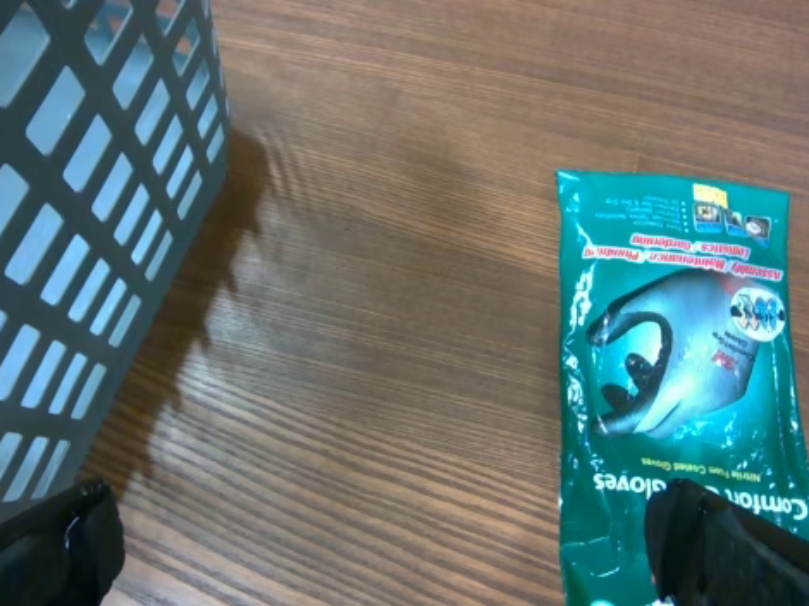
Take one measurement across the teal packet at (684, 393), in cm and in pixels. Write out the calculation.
Real size ≈ 12.5 cm
Edges: (563, 395), (796, 393)
Apparent size = sqrt((796 - 563)^2 + (395 - 393)^2) = 233 px
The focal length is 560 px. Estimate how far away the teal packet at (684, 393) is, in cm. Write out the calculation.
Depth = focal length * real size / apparent size = 560 * 12.5 / 233 = 30.0 cm
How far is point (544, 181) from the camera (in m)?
0.355
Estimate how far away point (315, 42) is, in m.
0.390
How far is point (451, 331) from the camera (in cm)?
32.2
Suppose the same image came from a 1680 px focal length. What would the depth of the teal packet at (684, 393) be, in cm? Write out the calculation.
Depth = focal length * real size / apparent size = 1680 * 12.5 / 233 = 90.1 cm
